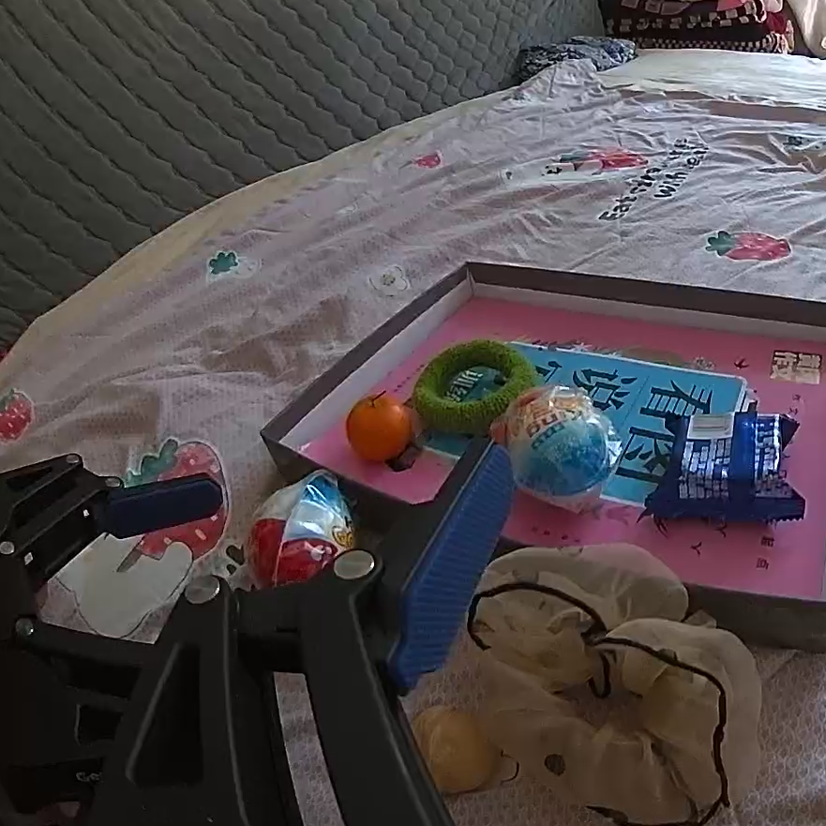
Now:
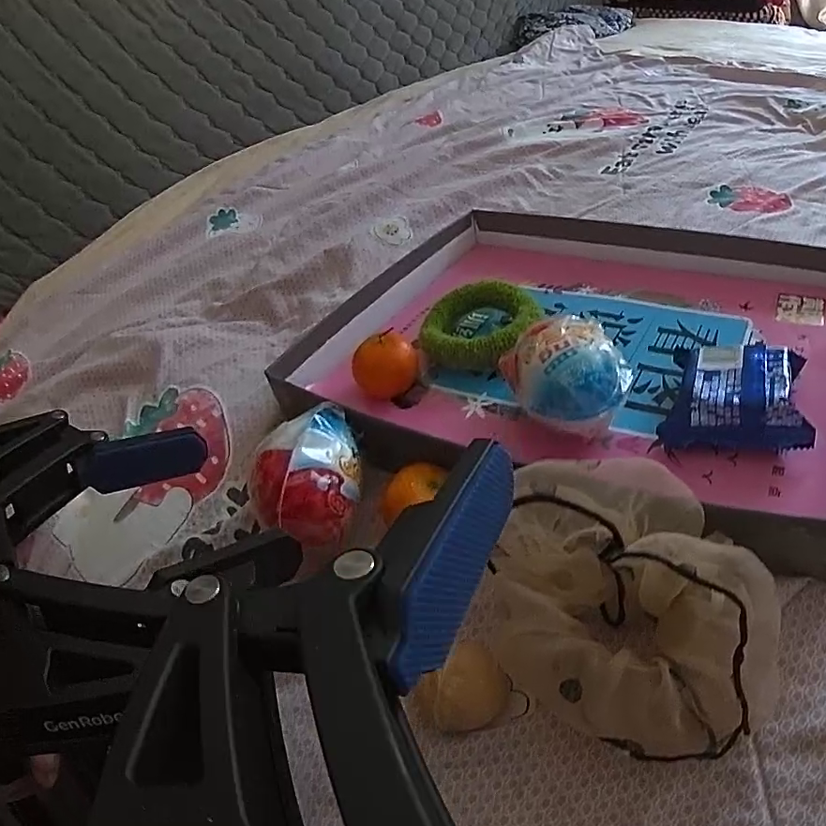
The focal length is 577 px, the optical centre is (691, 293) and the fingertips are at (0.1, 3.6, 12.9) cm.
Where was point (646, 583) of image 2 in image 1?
[627, 665]
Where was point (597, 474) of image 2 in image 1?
[581, 558]
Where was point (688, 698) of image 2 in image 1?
[670, 772]
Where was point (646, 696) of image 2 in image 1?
[628, 770]
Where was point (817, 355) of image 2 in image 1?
[811, 417]
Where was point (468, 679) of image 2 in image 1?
[458, 748]
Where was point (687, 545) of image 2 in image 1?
[668, 629]
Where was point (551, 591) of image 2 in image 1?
[537, 669]
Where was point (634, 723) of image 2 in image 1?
[617, 794]
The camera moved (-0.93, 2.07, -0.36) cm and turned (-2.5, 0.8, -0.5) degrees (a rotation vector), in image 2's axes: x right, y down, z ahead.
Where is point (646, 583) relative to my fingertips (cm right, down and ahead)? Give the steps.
In image 1: (627, 665)
Lens distortion: too large to triangulate
Depth by eye ≈ 16.3 cm
Right of the camera ≈ -1.4 cm
Down from the camera ≈ 9.0 cm
Offset = (right, down, depth) - fingertips = (-1.4, 9.0, 16.3) - (0.1, 3.6, 12.9) = (-1.5, 5.4, 3.4) cm
Between the fingers? no
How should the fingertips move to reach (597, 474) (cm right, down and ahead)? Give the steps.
In image 1: (581, 558)
Lens distortion: too large to triangulate
Depth by eye ≈ 17.4 cm
Right of the camera ≈ -2.9 cm
Down from the camera ≈ 5.7 cm
Offset = (right, down, depth) - fingertips = (-2.9, 5.7, 17.4) - (0.1, 3.6, 12.9) = (-3.0, 2.1, 4.5) cm
Between the fingers? no
